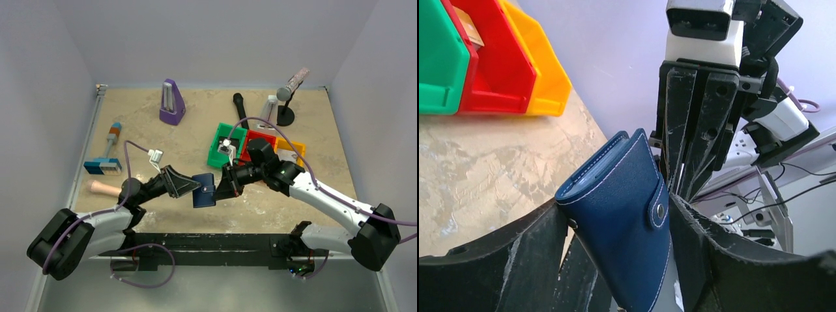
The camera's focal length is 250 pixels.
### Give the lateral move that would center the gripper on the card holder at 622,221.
right by 3 millimetres

